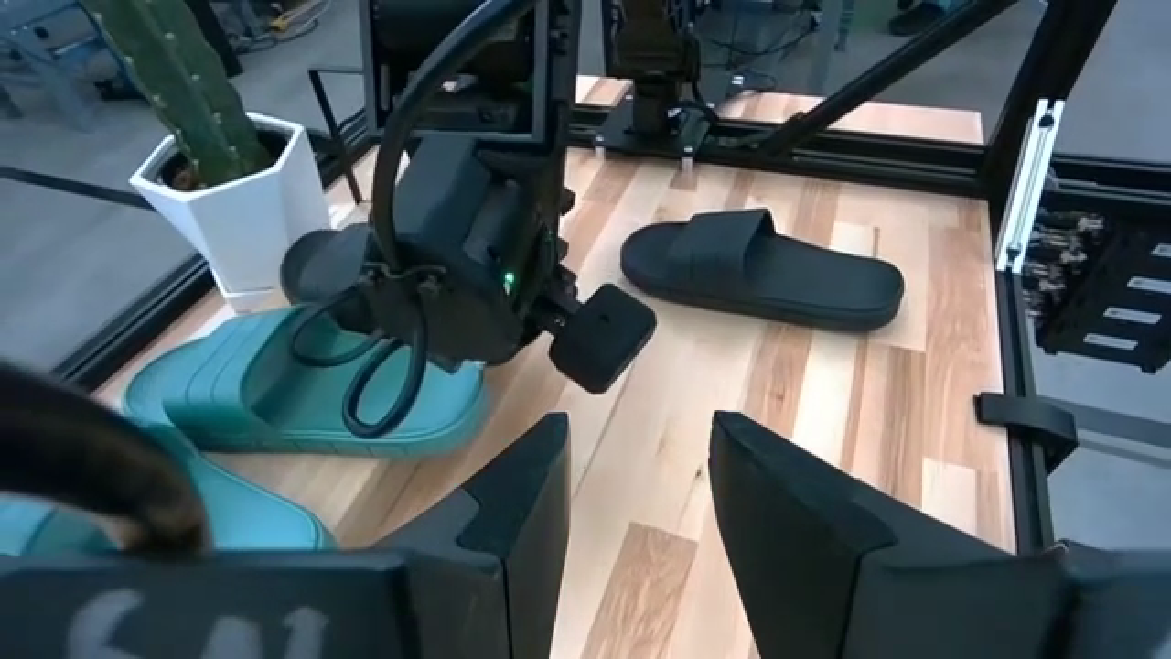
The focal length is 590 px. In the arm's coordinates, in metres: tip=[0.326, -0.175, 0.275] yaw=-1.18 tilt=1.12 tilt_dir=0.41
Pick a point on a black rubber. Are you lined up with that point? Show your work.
Black rubber: pixel (718, 264)
Where the gripper would land, going straight down: below the image
Error right in the image ≈ 0.088 m
Error up in the image ≈ 0.324 m
Image right, in the arm's axes = (cos(yaw), sin(yaw)) = (cos(-1.18), sin(-1.18)) = (0.381, -0.925)
Image up, in the arm's axes = (-sin(yaw), cos(yaw)) = (0.925, 0.381)
Move = error right * image right + error up * image up = 0.088 * (0.381, -0.925) + 0.324 * (0.925, 0.381) = (0.333, 0.042) m
New position = tip + move = (0.326, -0.175) + (0.333, 0.042) = (0.659, -0.133) m
Length of the move = sqrt(0.333^2 + 0.042^2) = 0.336 m
Lined up (within 0.02 m)? 0.336 >= 0.02, so no
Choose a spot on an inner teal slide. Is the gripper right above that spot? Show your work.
Inner teal slide: pixel (225, 390)
Where the gripper would land, going straight down: below the image
Error right in the image ≈ -0.263 m
Error up in the image ≈ 0.187 m
Image right, in the arm's axes = (cos(yaw), sin(yaw)) = (cos(-1.18), sin(-1.18)) = (0.381, -0.925)
Image up, in the arm's axes = (-sin(yaw), cos(yaw)) = (0.925, 0.381)
Move = error right * image right + error up * image up = -0.263 * (0.381, -0.925) + 0.187 * (0.925, 0.381) = (0.073, 0.315) m
New position = tip + move = (0.326, -0.175) + (0.073, 0.315) = (0.399, 0.140) m
Length of the move = sqrt(0.073^2 + 0.315^2) = 0.323 m
Lined up (within 0.02 m)? 0.323 >= 0.02, so no
